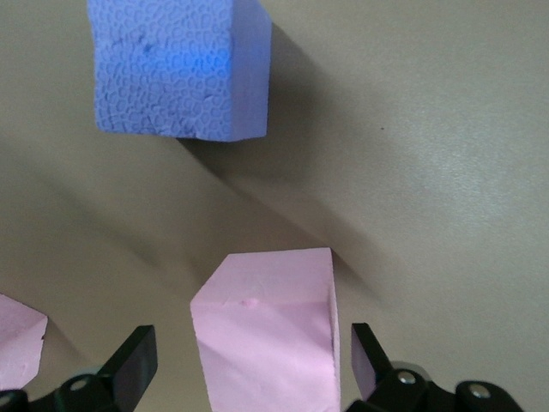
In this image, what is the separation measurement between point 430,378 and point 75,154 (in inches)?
9.92

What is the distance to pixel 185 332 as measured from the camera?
8.61 inches

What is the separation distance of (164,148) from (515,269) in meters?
0.200

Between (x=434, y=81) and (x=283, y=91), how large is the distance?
0.238 feet

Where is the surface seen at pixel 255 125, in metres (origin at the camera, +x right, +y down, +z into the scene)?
(-0.010, -0.037, 0.152)

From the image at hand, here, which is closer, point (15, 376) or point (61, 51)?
point (61, 51)

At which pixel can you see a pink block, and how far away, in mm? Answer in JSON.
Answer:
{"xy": [267, 339], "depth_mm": 134}

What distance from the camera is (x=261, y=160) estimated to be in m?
0.181

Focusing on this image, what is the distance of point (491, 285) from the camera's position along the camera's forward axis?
173 millimetres

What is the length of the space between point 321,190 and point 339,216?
0.018 metres

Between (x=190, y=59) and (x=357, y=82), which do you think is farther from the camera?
(x=357, y=82)

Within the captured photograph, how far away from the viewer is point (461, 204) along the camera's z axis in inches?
6.56

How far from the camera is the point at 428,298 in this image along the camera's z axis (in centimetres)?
18.1

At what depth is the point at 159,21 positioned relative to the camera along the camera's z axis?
11.1 centimetres

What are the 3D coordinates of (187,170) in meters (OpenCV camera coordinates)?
(-0.051, -0.021, 0.191)

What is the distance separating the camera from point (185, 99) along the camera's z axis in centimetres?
11.5

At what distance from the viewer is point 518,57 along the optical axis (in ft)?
0.483

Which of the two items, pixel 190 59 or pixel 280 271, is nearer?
pixel 190 59
